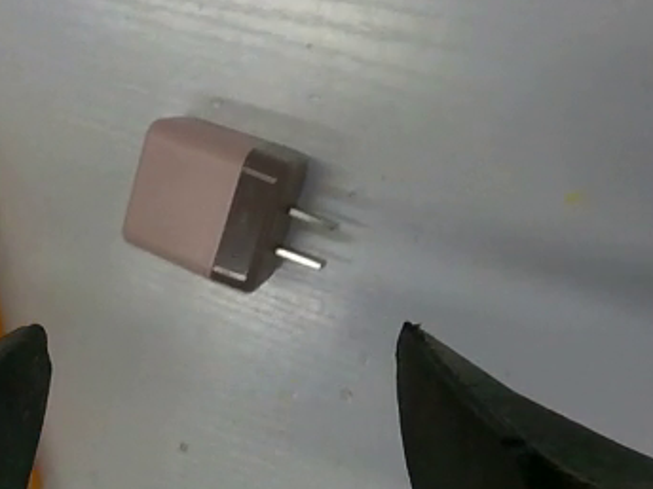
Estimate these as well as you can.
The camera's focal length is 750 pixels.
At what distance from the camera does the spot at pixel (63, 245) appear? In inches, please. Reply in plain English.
I'd say 9.9 in.
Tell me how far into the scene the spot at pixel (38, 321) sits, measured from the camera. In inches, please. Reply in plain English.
Somewhere near 10.3 in.
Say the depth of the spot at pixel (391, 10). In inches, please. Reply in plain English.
The spot at pixel (391, 10) sits about 8.5 in away.
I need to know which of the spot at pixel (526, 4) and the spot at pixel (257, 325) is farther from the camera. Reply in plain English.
Probably the spot at pixel (257, 325).
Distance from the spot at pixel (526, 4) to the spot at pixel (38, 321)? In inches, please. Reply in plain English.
Roughly 7.5 in.
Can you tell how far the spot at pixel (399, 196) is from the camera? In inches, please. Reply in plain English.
Its depth is about 8.9 in.
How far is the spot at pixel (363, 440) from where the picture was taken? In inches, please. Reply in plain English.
9.7 in.
